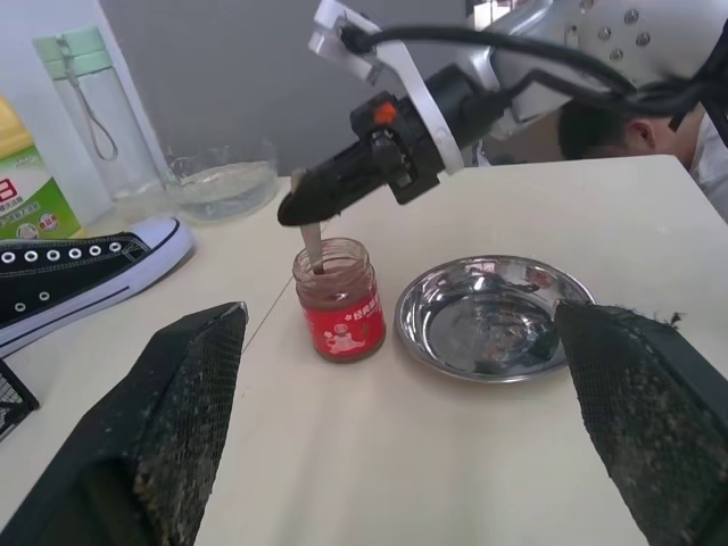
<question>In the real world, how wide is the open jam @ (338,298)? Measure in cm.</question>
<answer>5.3</answer>
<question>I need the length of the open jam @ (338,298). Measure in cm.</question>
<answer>9.1</answer>
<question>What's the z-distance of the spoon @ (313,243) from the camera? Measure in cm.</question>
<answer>31.5</answer>
